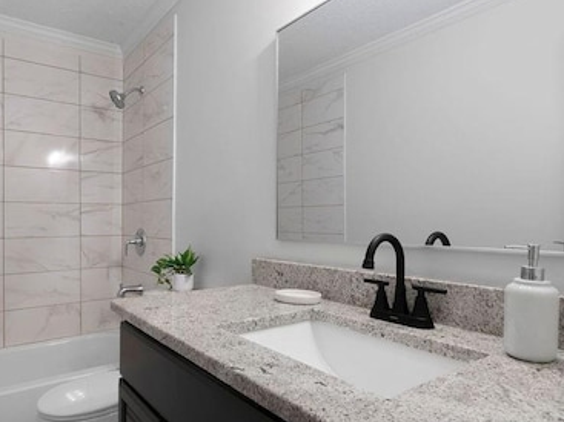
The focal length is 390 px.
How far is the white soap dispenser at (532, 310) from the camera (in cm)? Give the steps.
Edges: (533, 243), (530, 361)
True size ≈ 18.9 cm
Apparent size = √((533 − 530)² + (361 − 243)²) = 118 px
Depth = focal length × true size / apparent size = 390 × 18.9 / 118 = 62.5 cm
